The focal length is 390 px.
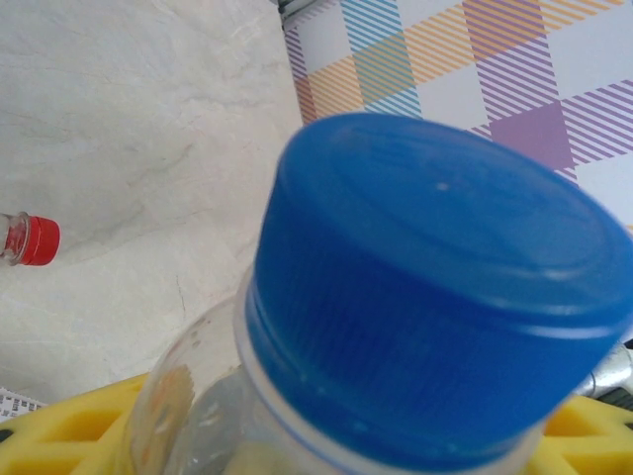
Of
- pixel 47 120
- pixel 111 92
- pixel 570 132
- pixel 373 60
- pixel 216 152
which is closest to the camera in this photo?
pixel 47 120

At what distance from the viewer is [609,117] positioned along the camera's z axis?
1.574ft

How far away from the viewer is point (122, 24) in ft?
1.168

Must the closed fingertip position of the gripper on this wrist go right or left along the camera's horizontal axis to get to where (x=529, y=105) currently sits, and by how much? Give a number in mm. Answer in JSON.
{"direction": "right", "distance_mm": 296}

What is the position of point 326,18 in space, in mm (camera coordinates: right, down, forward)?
(27, -371, 648)

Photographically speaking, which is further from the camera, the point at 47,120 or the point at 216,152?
the point at 216,152

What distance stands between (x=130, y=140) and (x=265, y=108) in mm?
227

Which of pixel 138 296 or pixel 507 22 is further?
pixel 507 22

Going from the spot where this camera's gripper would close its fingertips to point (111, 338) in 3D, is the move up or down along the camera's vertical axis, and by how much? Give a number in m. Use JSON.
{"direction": "down", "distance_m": 0.042}

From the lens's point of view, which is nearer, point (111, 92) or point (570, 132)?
point (111, 92)

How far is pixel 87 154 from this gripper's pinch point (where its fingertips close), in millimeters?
298

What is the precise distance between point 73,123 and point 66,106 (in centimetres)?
1.3

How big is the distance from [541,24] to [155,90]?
489 millimetres

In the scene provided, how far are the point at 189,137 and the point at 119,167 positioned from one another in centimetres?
9.4

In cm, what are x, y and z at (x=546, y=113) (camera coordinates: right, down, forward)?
(31.4, -16.7, 51.3)

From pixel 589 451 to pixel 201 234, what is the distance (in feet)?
1.214

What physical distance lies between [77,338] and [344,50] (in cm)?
57.4

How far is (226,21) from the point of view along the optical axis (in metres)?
0.488

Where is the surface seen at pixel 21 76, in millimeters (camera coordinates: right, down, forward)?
(-208, -117, 277)

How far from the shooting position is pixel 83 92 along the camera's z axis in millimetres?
314

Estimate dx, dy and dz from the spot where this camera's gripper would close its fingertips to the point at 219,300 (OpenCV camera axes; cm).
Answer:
(-9.5, 2.8, 30.4)

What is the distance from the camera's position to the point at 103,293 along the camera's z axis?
0.979 feet

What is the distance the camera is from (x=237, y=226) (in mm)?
440

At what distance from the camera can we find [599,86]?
1.578ft

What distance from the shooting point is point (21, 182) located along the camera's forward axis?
10.41 inches

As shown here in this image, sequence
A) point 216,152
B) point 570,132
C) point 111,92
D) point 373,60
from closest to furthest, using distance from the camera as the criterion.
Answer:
point 111,92 → point 216,152 → point 570,132 → point 373,60

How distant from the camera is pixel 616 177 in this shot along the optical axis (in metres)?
0.485
